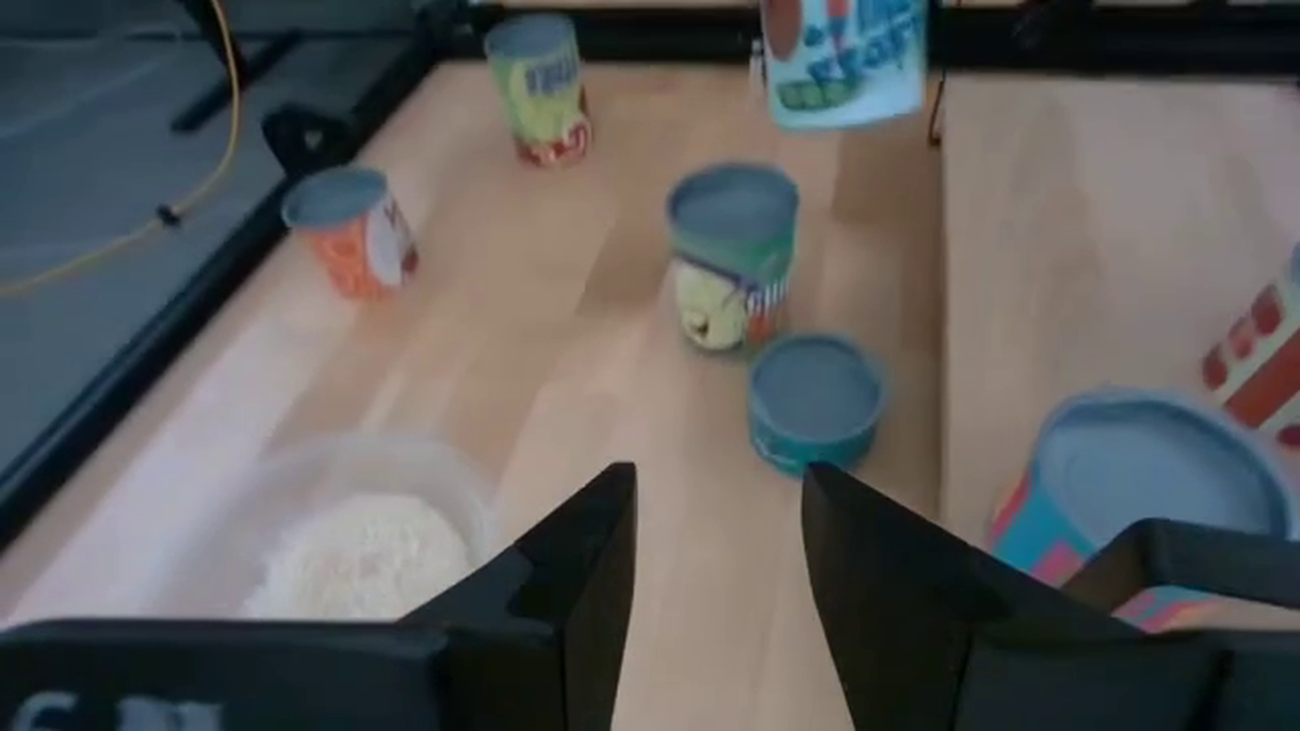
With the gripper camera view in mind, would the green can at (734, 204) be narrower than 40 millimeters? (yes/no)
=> no
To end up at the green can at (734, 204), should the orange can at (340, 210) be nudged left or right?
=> right
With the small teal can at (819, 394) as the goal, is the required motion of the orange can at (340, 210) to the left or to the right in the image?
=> right
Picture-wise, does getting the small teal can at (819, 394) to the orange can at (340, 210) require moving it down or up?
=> up
